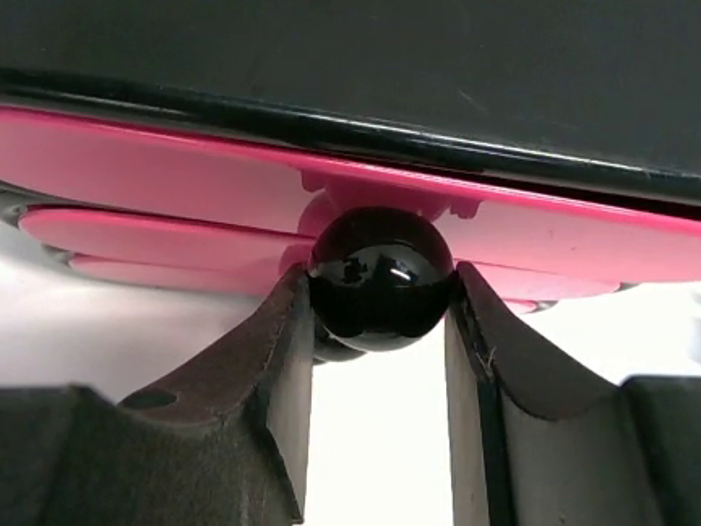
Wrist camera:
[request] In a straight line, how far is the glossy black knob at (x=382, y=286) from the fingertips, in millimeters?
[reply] 23
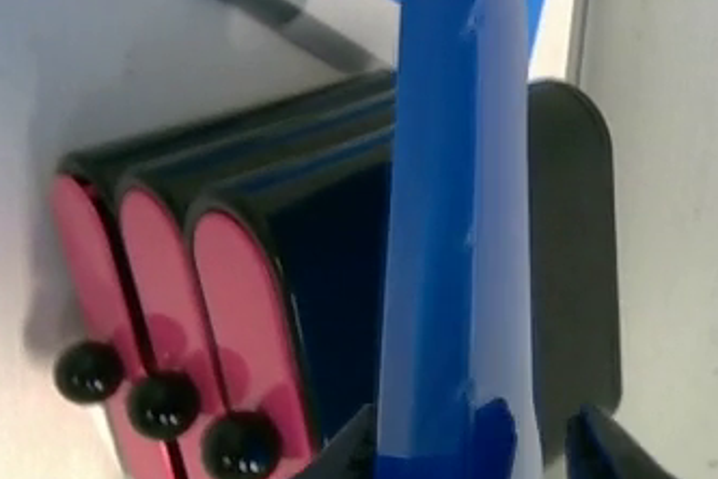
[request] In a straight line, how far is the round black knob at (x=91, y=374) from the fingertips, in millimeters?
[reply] 293
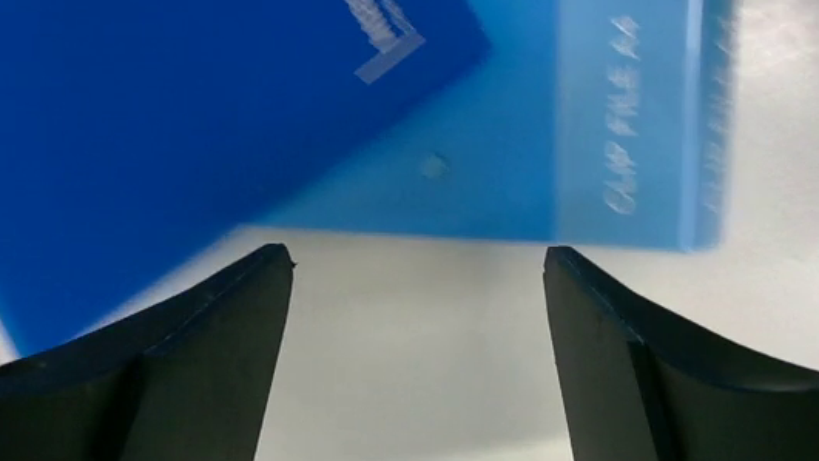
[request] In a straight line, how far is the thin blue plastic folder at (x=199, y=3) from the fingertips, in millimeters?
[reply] 111
